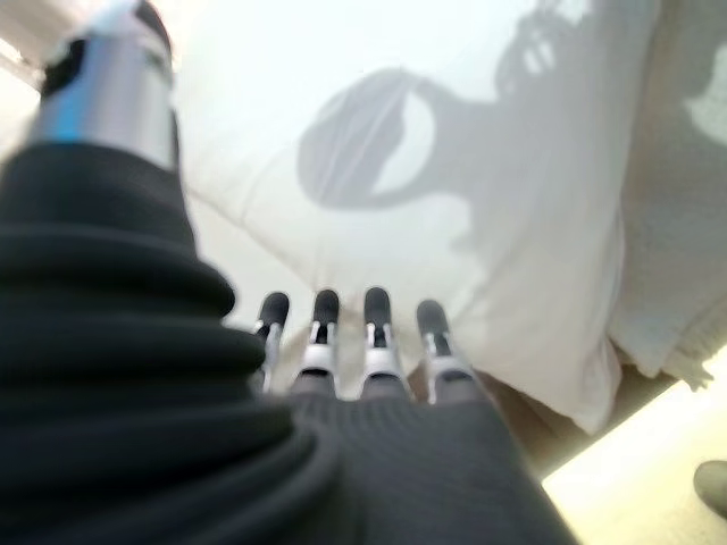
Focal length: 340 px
- What's the depth to pixel 448,268?
a. 6 centimeters
b. 12 centimeters
c. 52 centimeters
d. 25 centimeters
- d
- Would pixel 499,56 be more than 10 centimeters from the camera in this shot?
a. No
b. Yes
- b
- Does pixel 586,354 lie beyond 50 centimeters of the camera?
a. Yes
b. No
- b
- Please tell me the depth of pixel 693,270 as seen from the camera.
a. 45 centimeters
b. 26 centimeters
- b
